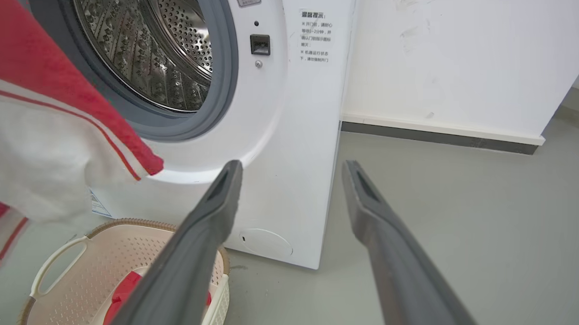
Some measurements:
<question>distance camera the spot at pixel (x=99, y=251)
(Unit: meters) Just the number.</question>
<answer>0.496</answer>
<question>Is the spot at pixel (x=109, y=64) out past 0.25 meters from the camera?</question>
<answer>yes</answer>
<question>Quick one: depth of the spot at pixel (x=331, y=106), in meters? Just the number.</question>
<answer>0.293</answer>
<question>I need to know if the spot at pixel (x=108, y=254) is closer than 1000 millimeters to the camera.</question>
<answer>yes</answer>
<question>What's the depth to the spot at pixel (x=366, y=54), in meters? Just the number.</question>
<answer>0.799</answer>
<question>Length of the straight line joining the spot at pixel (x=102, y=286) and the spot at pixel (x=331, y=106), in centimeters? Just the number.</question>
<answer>58.3</answer>
